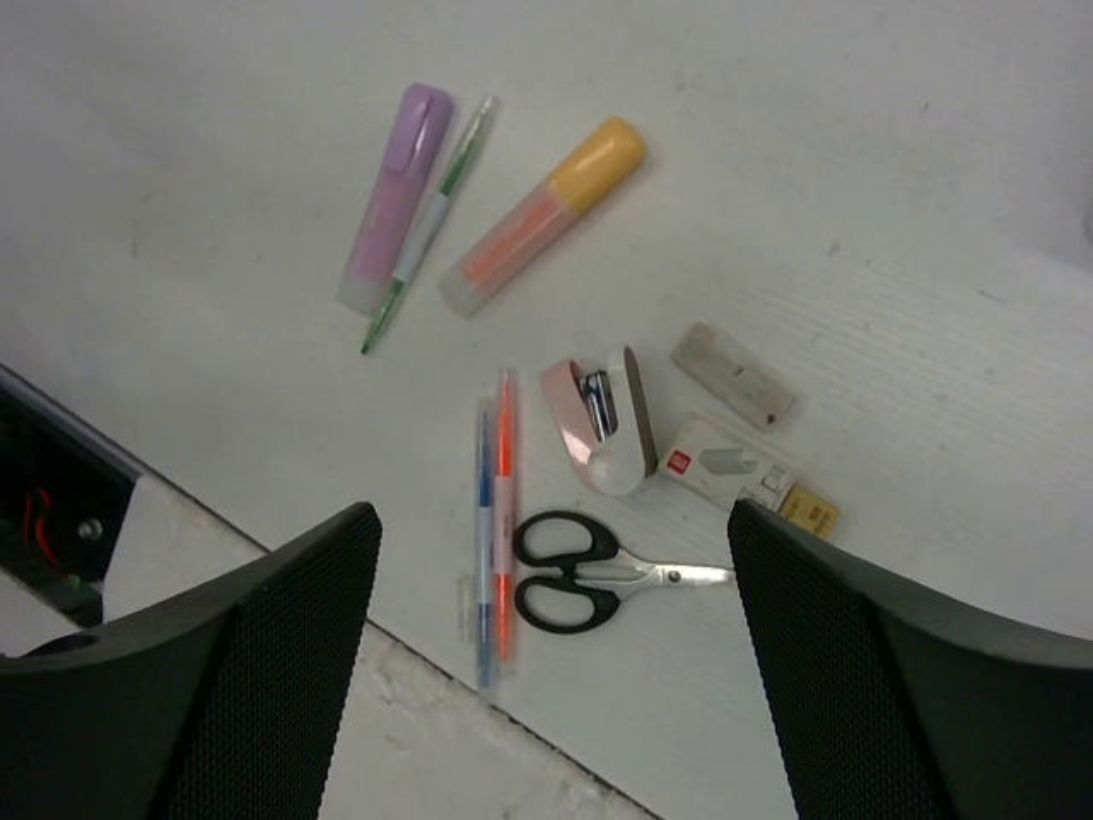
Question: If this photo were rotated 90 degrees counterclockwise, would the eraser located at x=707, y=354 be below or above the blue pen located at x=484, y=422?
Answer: above

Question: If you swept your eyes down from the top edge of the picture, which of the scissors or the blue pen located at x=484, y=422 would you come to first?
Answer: the blue pen

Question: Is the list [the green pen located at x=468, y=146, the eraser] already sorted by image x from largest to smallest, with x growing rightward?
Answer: no

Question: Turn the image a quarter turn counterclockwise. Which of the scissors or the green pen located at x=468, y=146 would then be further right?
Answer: the scissors

